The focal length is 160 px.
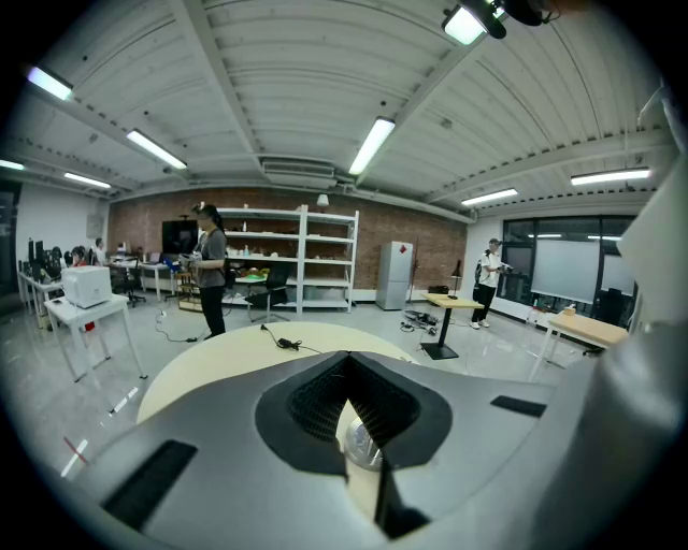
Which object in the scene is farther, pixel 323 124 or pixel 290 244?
pixel 290 244

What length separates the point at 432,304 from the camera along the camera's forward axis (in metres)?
3.841

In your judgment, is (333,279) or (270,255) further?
(333,279)

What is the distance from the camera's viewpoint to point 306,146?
6.936 ft

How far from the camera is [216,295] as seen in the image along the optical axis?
4.206 ft

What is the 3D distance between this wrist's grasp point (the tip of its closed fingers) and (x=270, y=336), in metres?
0.736

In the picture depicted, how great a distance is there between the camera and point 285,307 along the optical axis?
9.750 ft

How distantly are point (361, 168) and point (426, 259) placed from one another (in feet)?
9.611

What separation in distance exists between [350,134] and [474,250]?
4557 mm

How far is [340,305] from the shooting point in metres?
3.007

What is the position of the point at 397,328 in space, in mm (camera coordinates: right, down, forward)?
(840, 889, 2495)

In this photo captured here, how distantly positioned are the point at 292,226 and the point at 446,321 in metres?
3.067

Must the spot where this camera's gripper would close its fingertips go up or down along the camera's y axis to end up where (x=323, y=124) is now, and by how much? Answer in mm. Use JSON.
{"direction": "up", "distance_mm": 1956}

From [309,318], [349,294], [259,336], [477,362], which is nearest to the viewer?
[259,336]

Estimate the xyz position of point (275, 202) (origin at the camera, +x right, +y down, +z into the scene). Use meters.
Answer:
(-1.419, -1.453, 3.007)

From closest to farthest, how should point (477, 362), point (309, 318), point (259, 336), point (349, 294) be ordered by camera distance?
point (259, 336), point (477, 362), point (309, 318), point (349, 294)

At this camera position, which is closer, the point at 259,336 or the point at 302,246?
the point at 259,336

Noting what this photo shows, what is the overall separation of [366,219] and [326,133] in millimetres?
1978

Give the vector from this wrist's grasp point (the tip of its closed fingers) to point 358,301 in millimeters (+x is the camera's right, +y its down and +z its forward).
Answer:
(294, 591, 3601)

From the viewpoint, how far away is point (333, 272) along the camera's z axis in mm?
3474

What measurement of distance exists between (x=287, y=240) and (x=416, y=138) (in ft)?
9.081

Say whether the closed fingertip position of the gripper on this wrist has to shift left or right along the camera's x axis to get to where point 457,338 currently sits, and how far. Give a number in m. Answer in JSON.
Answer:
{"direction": "right", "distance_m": 1.724}

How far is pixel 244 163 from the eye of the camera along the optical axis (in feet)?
7.756

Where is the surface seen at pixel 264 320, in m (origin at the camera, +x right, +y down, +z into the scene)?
(-1.241, 0.729, 2.306)

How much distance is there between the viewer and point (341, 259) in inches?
130.23

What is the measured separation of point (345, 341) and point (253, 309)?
101.33 inches

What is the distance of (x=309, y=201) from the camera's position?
3.162 meters
